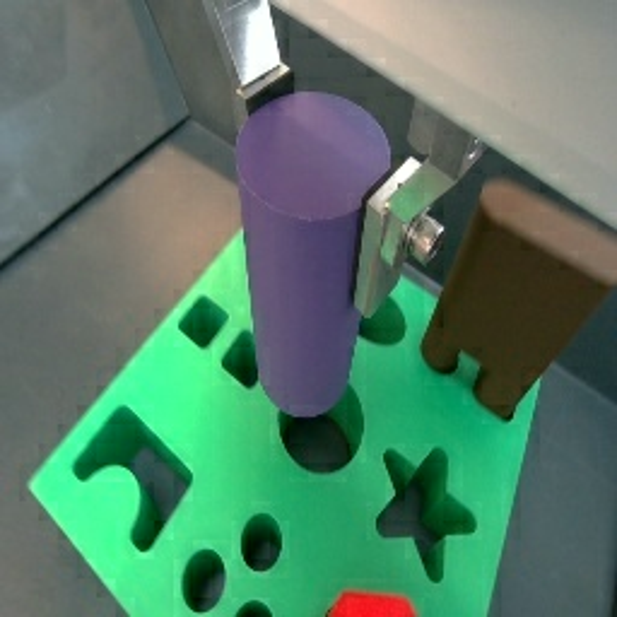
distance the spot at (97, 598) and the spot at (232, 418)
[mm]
I'd say 115 mm.

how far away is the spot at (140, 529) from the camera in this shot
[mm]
209 mm, roughly.

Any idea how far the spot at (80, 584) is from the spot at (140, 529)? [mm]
It's about 61 mm.

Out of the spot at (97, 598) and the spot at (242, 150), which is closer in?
The spot at (242, 150) is the nearer one.

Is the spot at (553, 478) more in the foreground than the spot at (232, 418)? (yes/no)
No.

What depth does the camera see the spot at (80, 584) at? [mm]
I'd say 229 mm.

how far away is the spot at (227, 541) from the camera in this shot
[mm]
I'd estimate 198 mm.

